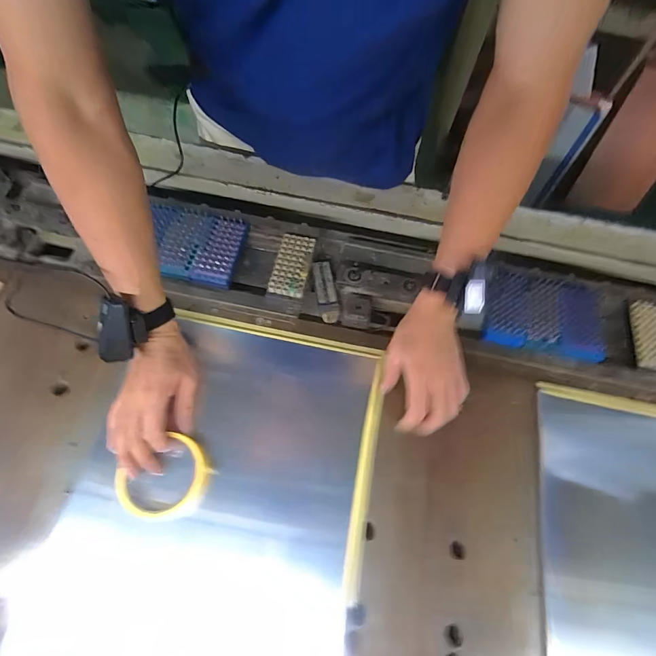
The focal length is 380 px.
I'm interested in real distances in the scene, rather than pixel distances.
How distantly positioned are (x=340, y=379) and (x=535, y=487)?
1.325ft

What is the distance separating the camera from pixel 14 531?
42.8cm

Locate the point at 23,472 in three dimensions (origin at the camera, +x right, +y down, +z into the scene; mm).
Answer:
(-364, 172, 459)

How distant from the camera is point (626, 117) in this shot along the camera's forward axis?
150.5cm

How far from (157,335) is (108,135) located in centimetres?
20.9

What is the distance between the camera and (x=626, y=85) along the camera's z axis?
125.5 cm

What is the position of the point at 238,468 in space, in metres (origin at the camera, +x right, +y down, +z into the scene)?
(-0.161, 0.252, 0.689)

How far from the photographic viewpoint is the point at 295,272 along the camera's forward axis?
0.57 m

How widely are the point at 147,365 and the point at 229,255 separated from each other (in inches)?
8.21

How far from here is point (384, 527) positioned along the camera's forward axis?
0.45 metres

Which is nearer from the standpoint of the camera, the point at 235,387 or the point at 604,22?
the point at 235,387

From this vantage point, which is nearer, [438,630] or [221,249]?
[438,630]

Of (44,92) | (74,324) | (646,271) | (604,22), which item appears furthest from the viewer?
(604,22)

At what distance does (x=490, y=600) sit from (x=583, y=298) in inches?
16.75

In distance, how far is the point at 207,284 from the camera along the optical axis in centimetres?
55.6

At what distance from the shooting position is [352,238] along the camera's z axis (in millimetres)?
638

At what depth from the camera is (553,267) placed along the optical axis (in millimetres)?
655

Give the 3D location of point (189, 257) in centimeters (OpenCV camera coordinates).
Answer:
(-20.3, -10.3, 56.2)

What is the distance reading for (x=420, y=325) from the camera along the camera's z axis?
18.23 inches

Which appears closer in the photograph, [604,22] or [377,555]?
[377,555]

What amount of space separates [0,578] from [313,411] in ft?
1.61

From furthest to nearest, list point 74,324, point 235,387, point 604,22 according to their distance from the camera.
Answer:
point 604,22 → point 235,387 → point 74,324

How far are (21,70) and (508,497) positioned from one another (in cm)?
64.4
